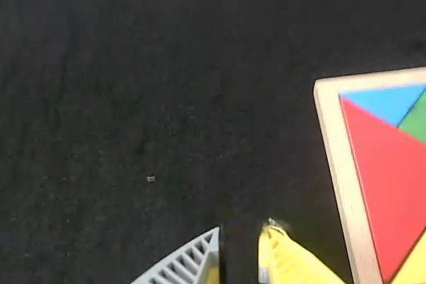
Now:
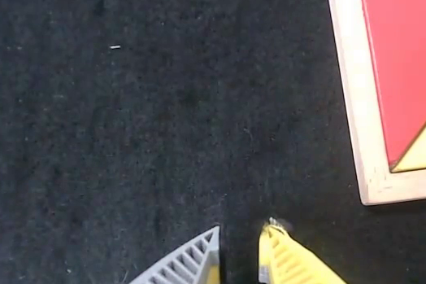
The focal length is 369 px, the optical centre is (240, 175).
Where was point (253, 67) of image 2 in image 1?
[264, 196]
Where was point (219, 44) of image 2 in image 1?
[236, 178]
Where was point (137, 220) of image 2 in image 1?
out of view
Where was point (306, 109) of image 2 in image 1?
[309, 232]
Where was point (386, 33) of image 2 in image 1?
[372, 172]
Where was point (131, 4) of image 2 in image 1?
[168, 147]
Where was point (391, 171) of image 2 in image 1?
out of view
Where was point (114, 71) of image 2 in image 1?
[150, 198]
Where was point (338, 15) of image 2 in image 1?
[332, 157]
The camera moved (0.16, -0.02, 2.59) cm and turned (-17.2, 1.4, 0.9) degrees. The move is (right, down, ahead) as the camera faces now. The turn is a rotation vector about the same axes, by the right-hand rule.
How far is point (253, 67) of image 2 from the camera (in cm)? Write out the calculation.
Same point in image 1: (264, 196)
Lens distortion: small
With the camera's turn undone = (264, 196) rotated by (17.2, -1.4, -0.9) degrees = (255, 83)
Disparity in y = 83 - 67 = 16 px
Pixels from centre = 83 - 175 = -92 px
Depth = (focal length × move down - pixels from centre × move ahead) / disparity = (369 × (-0.02) - (-92) × 2.59) / 16 = (-7.38 - (-238.28)) / 16 = 230.9 / 16 = 14.4 cm
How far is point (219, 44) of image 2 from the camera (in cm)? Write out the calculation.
Same point in image 1: (236, 178)
Lens distortion: small
With the camera's turn undone = (236, 178) rotated by (17.2, -1.4, -0.9) degrees = (226, 64)
Disparity in y = 64 - 44 = 20 px
Pixels from centre = 64 - 175 = -111 px
Depth = (focal length × move down - pixels from centre × move ahead) / disparity = (369 × (-0.02) - (-111) × 2.59) / 20 = (-7.38 - (-287.49)) / 20 = 280.11 / 20 = 14.0 cm
